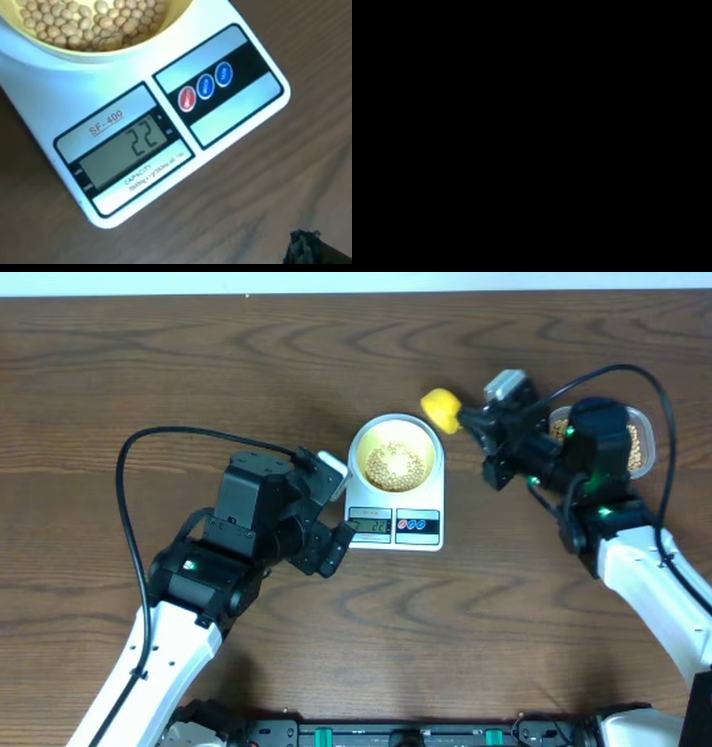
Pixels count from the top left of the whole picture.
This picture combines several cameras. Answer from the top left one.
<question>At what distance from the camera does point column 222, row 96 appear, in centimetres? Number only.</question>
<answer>28.6</answer>
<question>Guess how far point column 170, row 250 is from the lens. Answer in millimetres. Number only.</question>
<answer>275</answer>
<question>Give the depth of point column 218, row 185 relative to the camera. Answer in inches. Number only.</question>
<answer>11.4</answer>
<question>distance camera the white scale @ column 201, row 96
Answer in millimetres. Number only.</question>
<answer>282</answer>
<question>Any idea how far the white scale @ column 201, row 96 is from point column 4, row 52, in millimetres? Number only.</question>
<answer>123</answer>
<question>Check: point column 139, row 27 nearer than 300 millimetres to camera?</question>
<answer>yes</answer>
